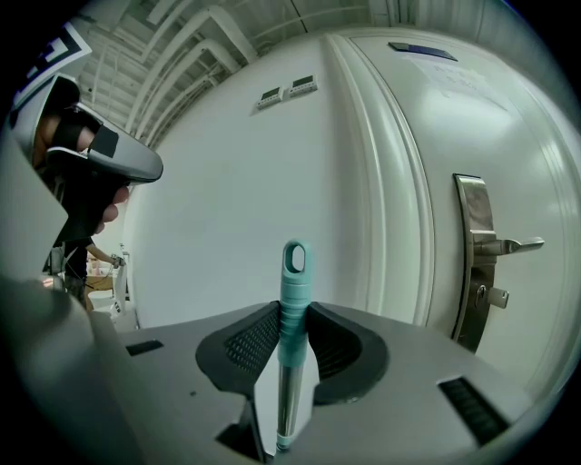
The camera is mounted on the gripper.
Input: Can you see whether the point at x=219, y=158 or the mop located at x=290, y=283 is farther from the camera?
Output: That's the point at x=219, y=158.
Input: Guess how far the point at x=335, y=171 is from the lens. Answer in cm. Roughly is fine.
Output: Estimated at 23 centimetres.
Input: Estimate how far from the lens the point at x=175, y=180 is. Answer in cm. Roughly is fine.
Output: About 55 centimetres from the camera.
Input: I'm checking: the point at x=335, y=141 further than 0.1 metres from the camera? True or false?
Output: True.
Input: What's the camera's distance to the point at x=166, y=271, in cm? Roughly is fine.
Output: The point at x=166, y=271 sits about 47 centimetres away.
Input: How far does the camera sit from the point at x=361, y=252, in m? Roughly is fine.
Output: 0.19 metres, roughly.
